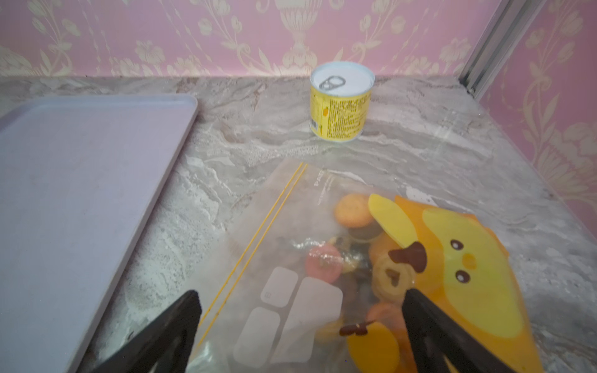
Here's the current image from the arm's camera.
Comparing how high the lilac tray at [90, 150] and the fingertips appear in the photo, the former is higher.
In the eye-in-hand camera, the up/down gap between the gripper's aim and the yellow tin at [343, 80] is 7.8 cm up.
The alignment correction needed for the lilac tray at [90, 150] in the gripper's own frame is 26.5 cm left and 0.4 cm up.
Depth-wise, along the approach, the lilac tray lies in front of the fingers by 18.7 cm.
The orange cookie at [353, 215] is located 10.4 cm from the end effector's fingertips.
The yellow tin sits 24.0 cm from the camera.
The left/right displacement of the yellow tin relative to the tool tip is 4.9 cm right.
